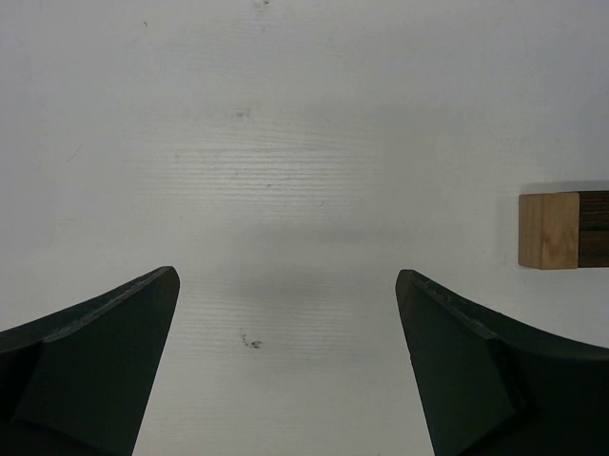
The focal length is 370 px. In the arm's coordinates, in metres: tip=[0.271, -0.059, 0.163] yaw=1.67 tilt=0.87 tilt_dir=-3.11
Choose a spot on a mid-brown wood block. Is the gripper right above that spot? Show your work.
Mid-brown wood block: at (563, 232)
Where the gripper would land: (281, 251)
Error right in the image: about 0.213 m
Error up in the image: about 0.016 m
Image right, in the arm's axes = (cos(yaw), sin(yaw)) = (cos(1.67), sin(1.67)) = (-0.099, 0.995)
Image up, in the arm's axes = (-sin(yaw), cos(yaw)) = (-0.995, -0.099)
Move = error right * image right + error up * image up = 0.213 * (-0.099, 0.995) + 0.016 * (-0.995, -0.099) = (-0.037, 0.210) m
New position = tip + move = (0.271, -0.059) + (-0.037, 0.210) = (0.234, 0.151) m
Length of the move = sqrt((-0.037)^2 + 0.210^2) = 0.213 m
Lined up (within 0.02 m)? 0.213 >= 0.02, so no
